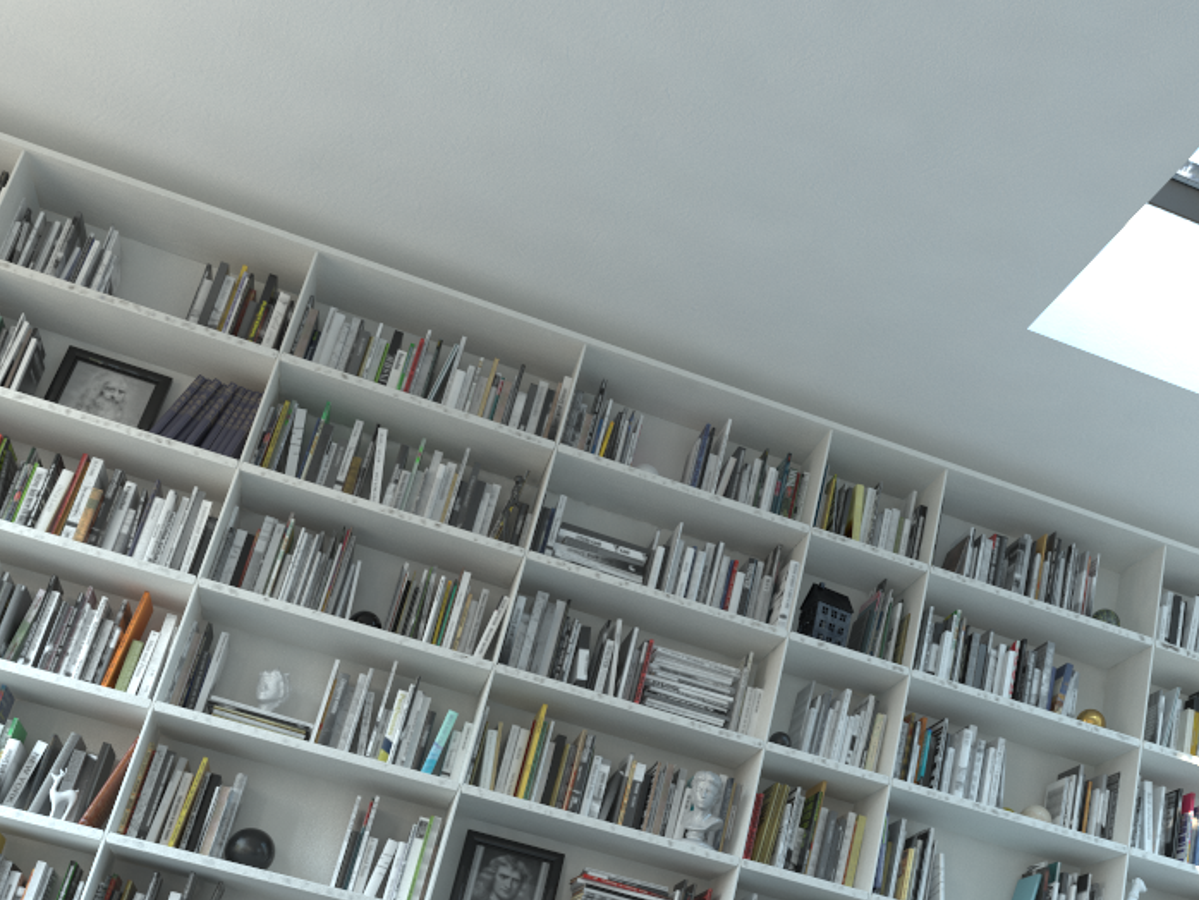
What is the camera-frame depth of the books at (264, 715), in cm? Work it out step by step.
Edges: (206, 704), (311, 731)
Physical span across the view ≈ 31.1 cm
Span in the image = √((311 − 206)² + (731 − 704)²) = 108 px
Focal length ≈ 1520 px
Depth = focal length × physical span / span in the image = 1520 × 31.1 / 108 = 437.7 cm
